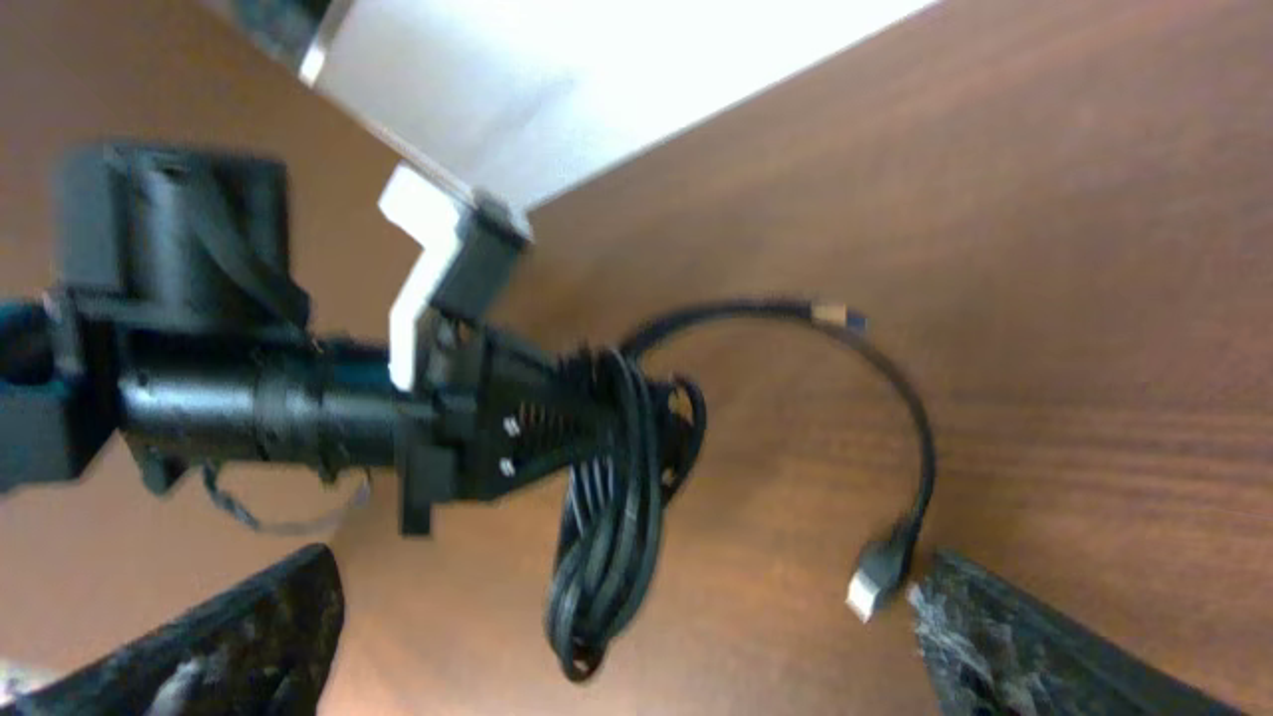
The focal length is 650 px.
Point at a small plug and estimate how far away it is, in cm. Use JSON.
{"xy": [882, 573], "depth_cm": 30.7}
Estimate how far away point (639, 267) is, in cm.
66.1
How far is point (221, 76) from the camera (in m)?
0.885
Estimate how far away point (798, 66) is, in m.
0.628
